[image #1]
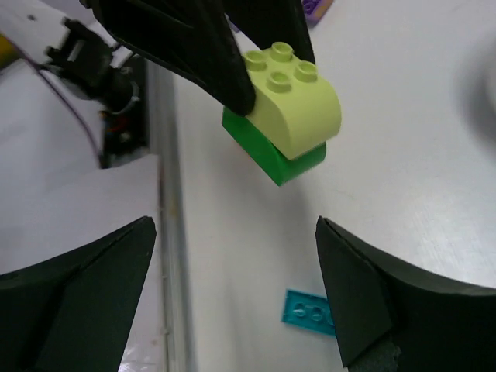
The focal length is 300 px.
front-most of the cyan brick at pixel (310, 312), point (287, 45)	point (287, 45)
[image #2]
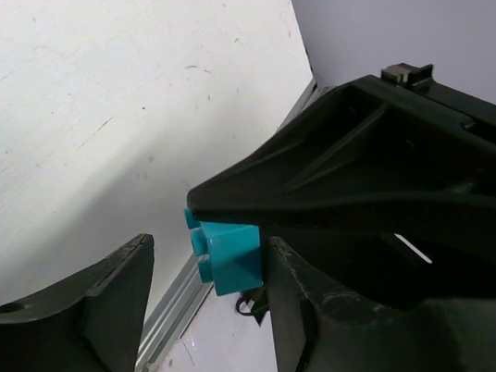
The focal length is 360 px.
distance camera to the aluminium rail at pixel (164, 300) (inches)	13.1
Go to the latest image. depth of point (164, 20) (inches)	12.7
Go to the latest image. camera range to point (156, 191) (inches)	12.6
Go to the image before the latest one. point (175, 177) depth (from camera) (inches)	17.2
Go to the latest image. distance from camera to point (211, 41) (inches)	14.7
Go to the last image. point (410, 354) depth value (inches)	1.6
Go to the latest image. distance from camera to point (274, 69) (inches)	18.8
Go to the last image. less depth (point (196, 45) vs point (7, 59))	point (7, 59)
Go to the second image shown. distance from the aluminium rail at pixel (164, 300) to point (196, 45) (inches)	9.7
